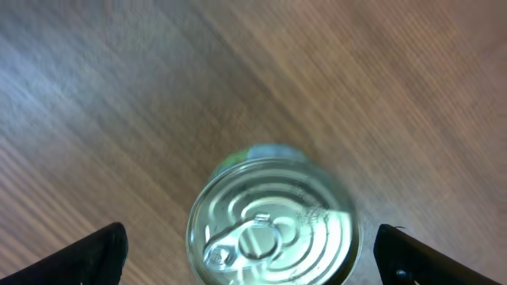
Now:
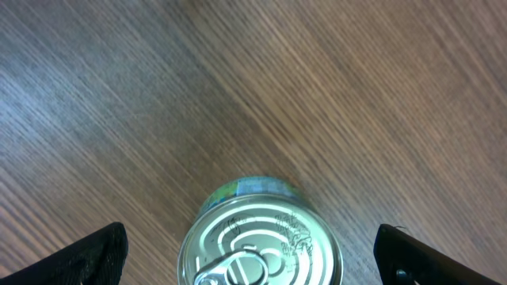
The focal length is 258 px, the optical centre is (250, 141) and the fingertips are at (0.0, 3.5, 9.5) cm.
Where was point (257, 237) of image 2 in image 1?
[269, 206]
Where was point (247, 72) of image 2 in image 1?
[259, 29]
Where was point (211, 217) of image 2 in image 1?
[220, 184]
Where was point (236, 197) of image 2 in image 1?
[247, 161]
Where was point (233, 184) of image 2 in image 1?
[244, 150]
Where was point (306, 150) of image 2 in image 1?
[322, 116]
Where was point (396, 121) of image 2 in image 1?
[422, 82]
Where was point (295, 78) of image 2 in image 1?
[312, 35]
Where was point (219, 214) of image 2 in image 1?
[229, 180]
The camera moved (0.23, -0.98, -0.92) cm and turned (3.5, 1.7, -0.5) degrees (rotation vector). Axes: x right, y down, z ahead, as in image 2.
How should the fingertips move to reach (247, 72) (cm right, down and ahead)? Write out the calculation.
Same point in image 1: (259, 29)
Lens distortion: small
Corrected for the turn = (259, 29) rotated by (-3.5, -1.7, 0.5) degrees = (252, 47)
Disparity in y = 47 - 72 = -25 px
Pixels from centre = 47 - 141 = -94 px
Depth = (focal length * move down - pixels from centre * move ahead) / disparity = (258 * (-0.98) - (-94) * (-0.92)) / (-25) = (-252.84 - 86.48) / (-25) = -339.32 / (-25) = 13.6 cm
Right of the camera = (x - centre x) * depth / focal length = (247 - 250) * 13.6 / 258 = -0.2 cm
Down from the camera = (y - centre y) * depth / focal length = (72 - 141) * 13.6 / 258 = -3.6 cm
Offset = (right, down, depth) - fingertips = (-0.2, -3.6, 13.6) - (0.0, 3.5, 9.5) = (-0.2, -7.1, 4.1) cm
If I closed now, would that point be between the fingertips? no
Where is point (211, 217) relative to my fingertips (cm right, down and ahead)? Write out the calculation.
Same point in image 1: (220, 184)
Lens distortion: small
Corrected for the turn = (220, 184) rotated by (-3.5, -1.7, 0.5) degrees = (211, 200)
Disparity in y = 200 - 217 = -17 px
Pixels from centre = 200 - 141 = 59 px
Depth = (focal length * move down - pixels from centre * move ahead) / disparity = (258 * (-0.98) - 59 * (-0.92)) / (-17) = (-252.84 - (-54.28)) / (-17) = -198.56 / (-17) = 11.7 cm
Right of the camera = (x - centre x) * depth / focal length = (211 - 250) * 11.7 / 258 = -1.8 cm
Down from the camera = (y - centre y) * depth / focal length = (217 - 141) * 11.7 / 258 = 3.4 cm
Offset = (right, down, depth) - fingertips = (-1.8, 3.4, 11.7) - (0.0, 3.5, 9.5) = (-1.8, -0.1, 2.2) cm
If I closed now, would that point be between the fingertips? no
